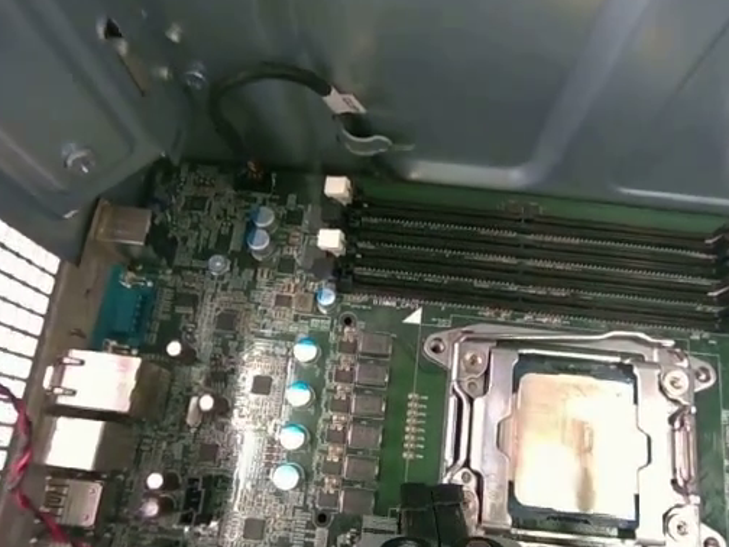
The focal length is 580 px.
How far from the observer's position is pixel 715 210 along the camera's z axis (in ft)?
0.692

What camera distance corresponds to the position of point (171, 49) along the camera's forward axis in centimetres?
16.3

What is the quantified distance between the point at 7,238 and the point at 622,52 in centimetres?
16.5

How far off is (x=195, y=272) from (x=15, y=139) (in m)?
0.085

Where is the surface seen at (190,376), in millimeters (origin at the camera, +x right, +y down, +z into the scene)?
(-60, 36, 200)

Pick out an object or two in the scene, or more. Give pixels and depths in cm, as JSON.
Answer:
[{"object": "cpu", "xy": [577, 442], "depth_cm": 18.1}, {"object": "cover", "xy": [570, 345], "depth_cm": 19.6}, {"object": "grey case wall", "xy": [512, 52], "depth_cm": 15.5}]

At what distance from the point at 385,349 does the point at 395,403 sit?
1.9 centimetres

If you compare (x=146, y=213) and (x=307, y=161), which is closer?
(x=146, y=213)

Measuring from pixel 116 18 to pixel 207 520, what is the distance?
147 millimetres

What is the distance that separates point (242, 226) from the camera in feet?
0.713

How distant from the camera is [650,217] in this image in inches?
8.30

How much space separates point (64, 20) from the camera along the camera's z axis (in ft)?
0.407

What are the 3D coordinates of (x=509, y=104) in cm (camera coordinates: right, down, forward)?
(4.5, -5.2, 17.7)

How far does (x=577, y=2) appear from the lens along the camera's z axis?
0.442 feet

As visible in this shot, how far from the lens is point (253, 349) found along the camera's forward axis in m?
0.202

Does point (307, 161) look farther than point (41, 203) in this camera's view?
Yes

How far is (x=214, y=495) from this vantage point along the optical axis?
0.187m

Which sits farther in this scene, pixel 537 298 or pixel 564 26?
pixel 537 298
